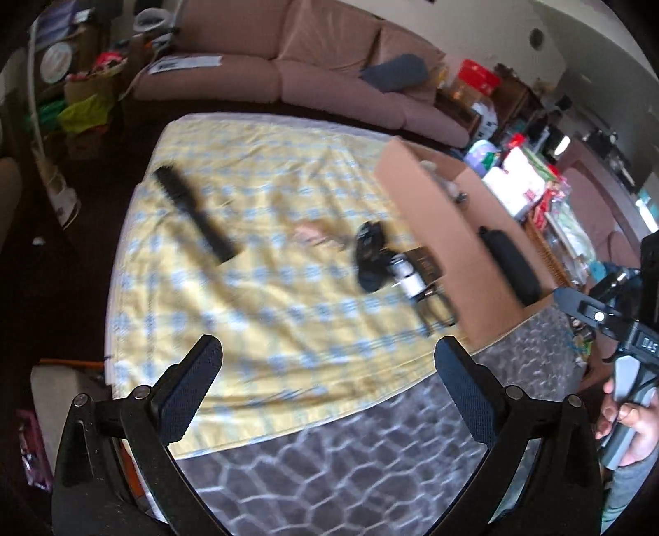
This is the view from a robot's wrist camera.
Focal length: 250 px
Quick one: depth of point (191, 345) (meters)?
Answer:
0.19
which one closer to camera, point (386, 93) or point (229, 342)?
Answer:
point (229, 342)
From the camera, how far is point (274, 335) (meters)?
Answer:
0.22
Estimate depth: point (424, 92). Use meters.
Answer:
1.38
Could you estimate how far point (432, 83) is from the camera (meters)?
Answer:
1.38
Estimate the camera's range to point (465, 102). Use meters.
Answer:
1.54
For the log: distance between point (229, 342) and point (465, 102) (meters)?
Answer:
2.29
